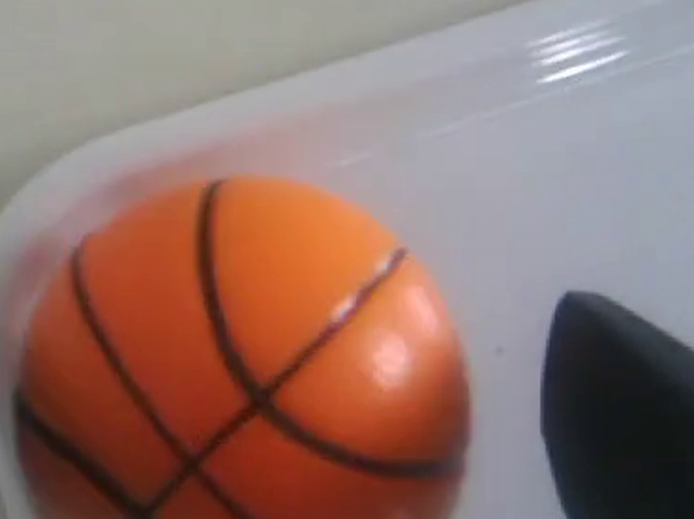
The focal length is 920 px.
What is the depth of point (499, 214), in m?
0.159
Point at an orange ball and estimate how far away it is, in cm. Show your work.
Location: (242, 407)
Edges: (17, 413), (467, 413)
Apparent span = 467 − 17 = 450 px
Physical span ≈ 5.2 cm
Distance = focal length × physical span ÷ apparent span = 920 × 5.2 ÷ 450 = 10.6 cm
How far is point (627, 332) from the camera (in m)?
0.105
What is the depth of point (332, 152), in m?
0.152
